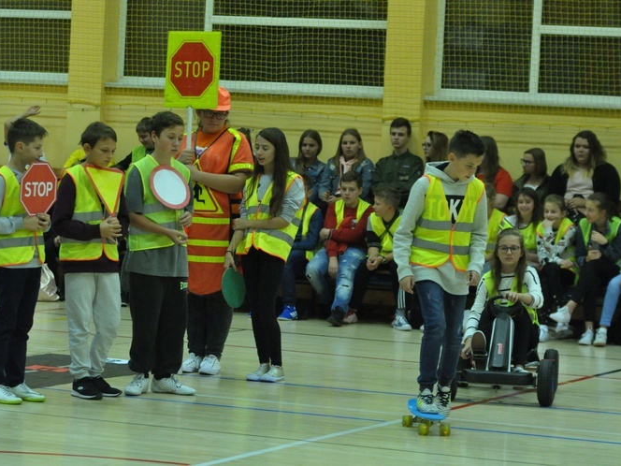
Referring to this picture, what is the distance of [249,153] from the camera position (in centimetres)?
1423

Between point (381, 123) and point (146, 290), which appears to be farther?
point (381, 123)

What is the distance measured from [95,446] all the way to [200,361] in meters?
5.01

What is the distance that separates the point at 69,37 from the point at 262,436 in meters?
18.3

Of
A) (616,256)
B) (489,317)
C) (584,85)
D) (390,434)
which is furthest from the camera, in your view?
(584,85)

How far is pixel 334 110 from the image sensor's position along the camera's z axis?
1053 inches

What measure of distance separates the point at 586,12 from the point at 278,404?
45.8 ft

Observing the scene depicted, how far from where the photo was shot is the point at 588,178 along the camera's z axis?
23.0m

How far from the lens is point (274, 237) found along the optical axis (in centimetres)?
1384

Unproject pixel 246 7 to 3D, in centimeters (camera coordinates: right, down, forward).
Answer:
(-82, -290, 2737)

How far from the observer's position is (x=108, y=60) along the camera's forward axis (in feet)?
91.0

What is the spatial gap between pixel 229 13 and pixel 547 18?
434 centimetres

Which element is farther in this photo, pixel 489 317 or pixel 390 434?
pixel 489 317

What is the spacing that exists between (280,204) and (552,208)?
8307 millimetres

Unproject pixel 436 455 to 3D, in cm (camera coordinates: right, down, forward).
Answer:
(59, 104, 1002)

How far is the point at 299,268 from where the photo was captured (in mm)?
23593

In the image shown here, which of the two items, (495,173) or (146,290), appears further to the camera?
(495,173)

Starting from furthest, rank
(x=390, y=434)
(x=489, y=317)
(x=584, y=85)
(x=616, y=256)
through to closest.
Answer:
(x=584, y=85) → (x=616, y=256) → (x=489, y=317) → (x=390, y=434)

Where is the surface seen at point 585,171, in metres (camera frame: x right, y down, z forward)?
(2.98, -0.66, 23.11)

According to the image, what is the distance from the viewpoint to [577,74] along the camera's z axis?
84.1 ft

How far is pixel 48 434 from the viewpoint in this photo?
10.2 m

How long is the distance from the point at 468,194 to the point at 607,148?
542 inches

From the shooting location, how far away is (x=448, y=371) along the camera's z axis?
11.5m
